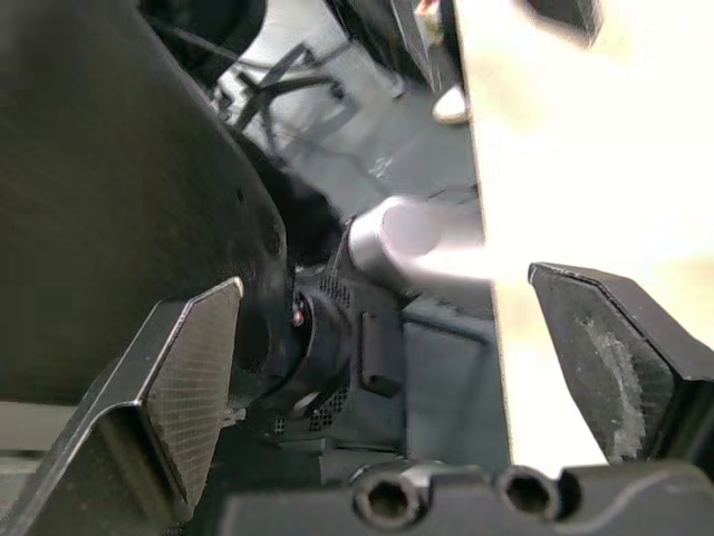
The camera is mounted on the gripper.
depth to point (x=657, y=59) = 20cm
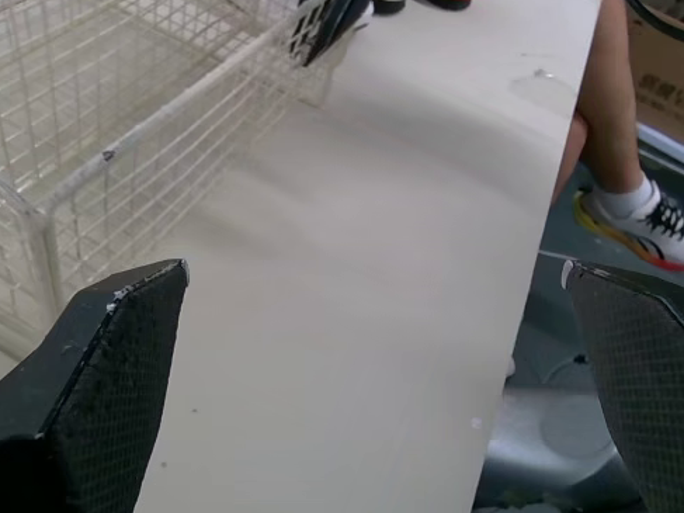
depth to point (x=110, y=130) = 31cm
